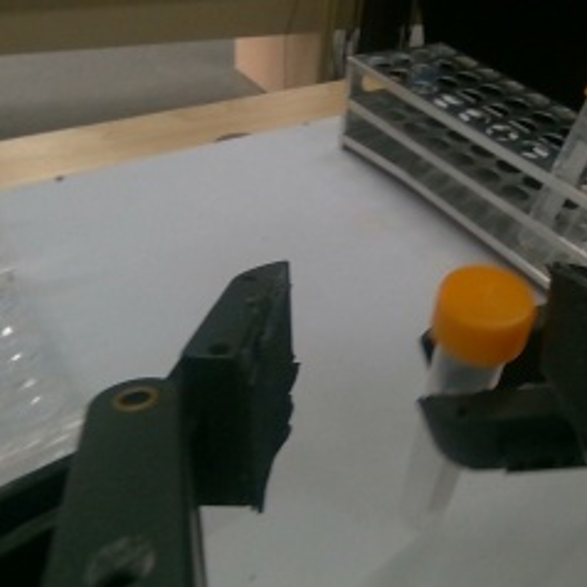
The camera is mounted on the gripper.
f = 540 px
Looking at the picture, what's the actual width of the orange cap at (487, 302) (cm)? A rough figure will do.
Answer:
Around 2 cm across.
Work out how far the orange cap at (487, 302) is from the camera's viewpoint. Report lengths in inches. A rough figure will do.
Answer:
4 in or so.
